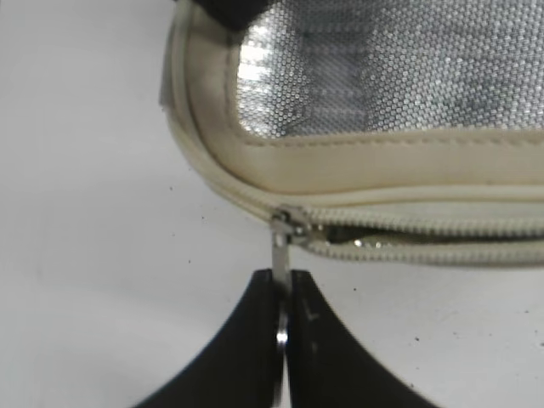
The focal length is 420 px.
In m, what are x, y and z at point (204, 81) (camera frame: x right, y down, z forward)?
(-0.016, -0.027, 0.102)

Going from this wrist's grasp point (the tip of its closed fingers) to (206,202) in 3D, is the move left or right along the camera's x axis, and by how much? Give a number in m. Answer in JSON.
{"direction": "left", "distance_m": 0.045}

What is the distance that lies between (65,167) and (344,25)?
28.6 cm

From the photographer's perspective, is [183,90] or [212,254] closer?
[183,90]

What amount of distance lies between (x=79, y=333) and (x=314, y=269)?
193 millimetres

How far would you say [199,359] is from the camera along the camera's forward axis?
76 millimetres

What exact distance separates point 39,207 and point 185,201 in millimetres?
137

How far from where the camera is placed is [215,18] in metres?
0.097

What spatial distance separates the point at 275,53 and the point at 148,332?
0.245 meters

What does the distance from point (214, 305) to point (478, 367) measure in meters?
0.151

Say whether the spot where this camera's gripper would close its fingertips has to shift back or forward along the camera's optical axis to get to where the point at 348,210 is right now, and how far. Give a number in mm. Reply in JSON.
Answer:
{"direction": "back", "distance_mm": 28}

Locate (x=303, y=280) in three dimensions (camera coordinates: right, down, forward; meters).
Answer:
(0.008, 0.024, 0.110)

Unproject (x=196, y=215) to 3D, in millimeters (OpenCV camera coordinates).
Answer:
(-49, 17, 273)

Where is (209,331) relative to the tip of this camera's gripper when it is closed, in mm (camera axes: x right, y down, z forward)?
(-43, 56, 149)

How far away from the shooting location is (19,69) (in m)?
0.342

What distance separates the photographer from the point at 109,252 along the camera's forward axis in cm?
30.3

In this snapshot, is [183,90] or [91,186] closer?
[183,90]

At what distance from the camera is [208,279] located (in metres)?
0.269

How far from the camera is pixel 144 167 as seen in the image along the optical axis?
0.954 ft

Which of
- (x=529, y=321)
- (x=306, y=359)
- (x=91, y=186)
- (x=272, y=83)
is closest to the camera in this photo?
(x=306, y=359)

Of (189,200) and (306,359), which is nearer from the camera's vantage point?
(306,359)

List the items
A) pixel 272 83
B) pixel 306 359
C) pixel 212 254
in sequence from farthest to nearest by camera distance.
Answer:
1. pixel 212 254
2. pixel 272 83
3. pixel 306 359

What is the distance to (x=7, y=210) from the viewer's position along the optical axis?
347 mm

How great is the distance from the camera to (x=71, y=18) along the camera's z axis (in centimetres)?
31.9

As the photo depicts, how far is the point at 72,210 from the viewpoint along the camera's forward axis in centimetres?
31.8

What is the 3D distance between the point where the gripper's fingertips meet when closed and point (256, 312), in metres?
0.029

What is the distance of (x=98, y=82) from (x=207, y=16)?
9.52 inches
